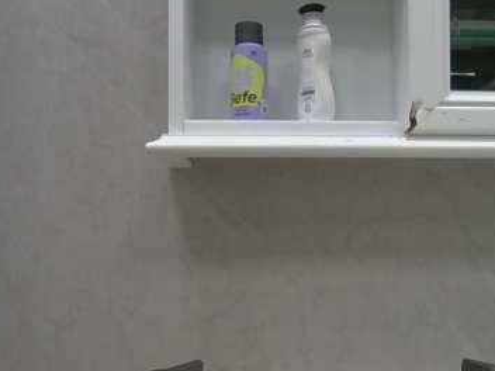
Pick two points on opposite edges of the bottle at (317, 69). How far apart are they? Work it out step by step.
Physical span ≈ 13.9 cm
Endpoints: (317, 3), (317, 120)
Apparent span = 120 - 3 = 117 px
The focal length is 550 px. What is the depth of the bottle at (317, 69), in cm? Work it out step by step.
Depth = focal length · physical span / apparent span = 550 · 13.9 / 117 = 65.3 cm
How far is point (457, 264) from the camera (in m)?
0.747
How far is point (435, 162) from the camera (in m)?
0.745
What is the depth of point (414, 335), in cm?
74.6
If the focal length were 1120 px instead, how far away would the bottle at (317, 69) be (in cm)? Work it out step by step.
Depth = focal length · physical span / apparent span = 1120 · 13.9 / 117 = 133.1 cm
